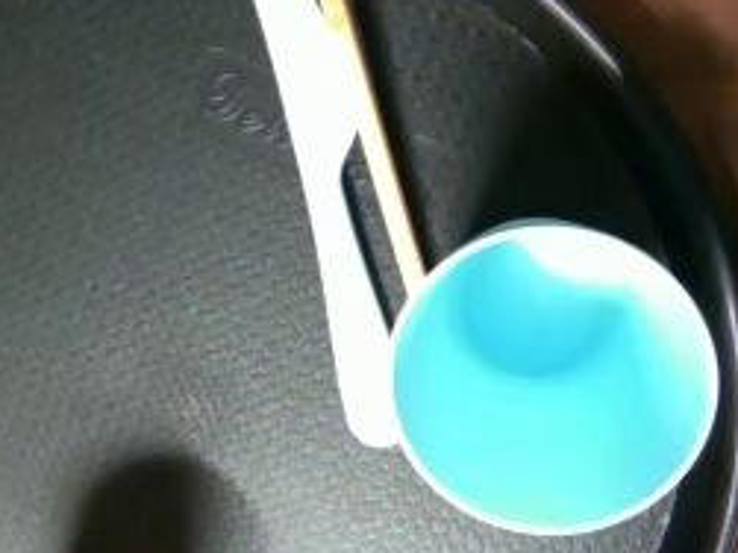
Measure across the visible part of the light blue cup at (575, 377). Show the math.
Actual span: about 7.7 cm
Edges: (395, 377), (718, 377)
Apparent span = 718 - 395 = 323 px
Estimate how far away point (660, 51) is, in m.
0.284
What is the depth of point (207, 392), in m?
0.342
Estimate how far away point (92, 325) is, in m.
0.348
